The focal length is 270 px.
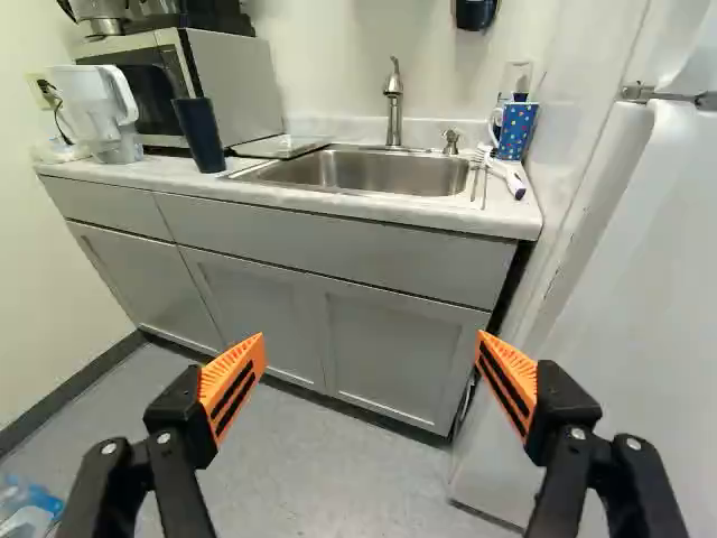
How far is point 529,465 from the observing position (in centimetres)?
55.1

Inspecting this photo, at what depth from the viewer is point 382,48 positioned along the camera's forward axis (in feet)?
2.81

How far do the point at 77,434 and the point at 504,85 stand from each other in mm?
1871

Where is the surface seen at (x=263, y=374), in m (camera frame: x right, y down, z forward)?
(-0.437, 0.399, 1.109)

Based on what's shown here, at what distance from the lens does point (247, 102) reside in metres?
0.86

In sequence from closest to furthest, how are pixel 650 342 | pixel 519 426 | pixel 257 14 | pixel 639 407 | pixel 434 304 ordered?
pixel 519 426 → pixel 650 342 → pixel 639 407 → pixel 434 304 → pixel 257 14

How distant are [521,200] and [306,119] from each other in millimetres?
894

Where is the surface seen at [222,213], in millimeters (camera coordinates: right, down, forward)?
(-359, -163, 651)

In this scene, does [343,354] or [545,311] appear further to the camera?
[343,354]

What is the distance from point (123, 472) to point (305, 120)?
1.18 meters

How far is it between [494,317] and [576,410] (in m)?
0.52

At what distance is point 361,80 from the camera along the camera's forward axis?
92.5 cm

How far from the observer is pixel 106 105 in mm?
698

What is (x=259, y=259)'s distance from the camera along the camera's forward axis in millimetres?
699

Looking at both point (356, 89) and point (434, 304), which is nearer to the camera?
point (434, 304)

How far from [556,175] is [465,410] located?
25.20 inches

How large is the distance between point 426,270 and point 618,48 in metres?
0.39

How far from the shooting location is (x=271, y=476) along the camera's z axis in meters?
0.81

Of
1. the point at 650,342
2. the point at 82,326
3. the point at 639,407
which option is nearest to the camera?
the point at 650,342

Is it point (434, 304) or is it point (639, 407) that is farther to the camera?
point (434, 304)

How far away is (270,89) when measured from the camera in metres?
0.94

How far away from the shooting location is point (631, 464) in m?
0.09

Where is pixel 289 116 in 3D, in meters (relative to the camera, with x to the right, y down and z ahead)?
(-0.314, -0.653, 1.053)
